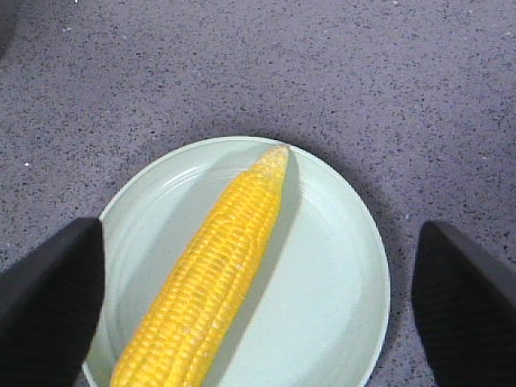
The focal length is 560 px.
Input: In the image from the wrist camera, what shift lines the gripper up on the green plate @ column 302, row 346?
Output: Right 3cm, down 18cm.
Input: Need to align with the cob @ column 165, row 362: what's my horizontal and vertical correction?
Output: Left 5cm, down 16cm.
